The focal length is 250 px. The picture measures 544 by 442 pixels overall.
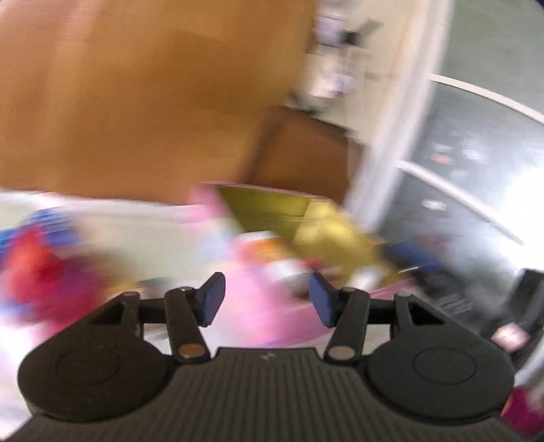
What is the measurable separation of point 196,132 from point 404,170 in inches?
20.96

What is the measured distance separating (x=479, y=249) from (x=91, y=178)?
81.1cm

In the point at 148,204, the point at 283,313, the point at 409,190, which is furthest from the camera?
the point at 409,190

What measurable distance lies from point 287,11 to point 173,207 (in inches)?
17.38

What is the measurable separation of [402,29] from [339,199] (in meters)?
0.603

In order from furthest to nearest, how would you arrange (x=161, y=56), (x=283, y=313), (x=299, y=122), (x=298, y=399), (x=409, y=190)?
(x=409, y=190), (x=299, y=122), (x=161, y=56), (x=283, y=313), (x=298, y=399)

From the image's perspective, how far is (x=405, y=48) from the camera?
54.8 cm

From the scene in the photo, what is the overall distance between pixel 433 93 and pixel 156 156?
2.293 ft

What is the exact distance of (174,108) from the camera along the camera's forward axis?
37.8 cm

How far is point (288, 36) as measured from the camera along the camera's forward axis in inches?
15.44

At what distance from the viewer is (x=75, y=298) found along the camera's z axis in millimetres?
176

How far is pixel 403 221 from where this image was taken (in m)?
0.610

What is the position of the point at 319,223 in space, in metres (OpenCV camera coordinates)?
(0.127, 0.008, 0.589)

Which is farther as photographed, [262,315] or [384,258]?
[384,258]

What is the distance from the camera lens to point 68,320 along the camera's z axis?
158mm

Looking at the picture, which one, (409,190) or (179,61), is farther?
(409,190)

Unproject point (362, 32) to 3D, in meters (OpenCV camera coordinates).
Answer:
(0.248, -0.479, 0.485)

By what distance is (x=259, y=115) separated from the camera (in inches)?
18.31

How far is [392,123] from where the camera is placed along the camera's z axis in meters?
0.617

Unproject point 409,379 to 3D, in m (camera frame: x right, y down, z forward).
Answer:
(0.036, 0.039, 0.046)

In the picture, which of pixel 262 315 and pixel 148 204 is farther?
pixel 148 204

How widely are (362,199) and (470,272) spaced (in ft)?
1.230

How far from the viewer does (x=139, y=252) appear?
0.302 m
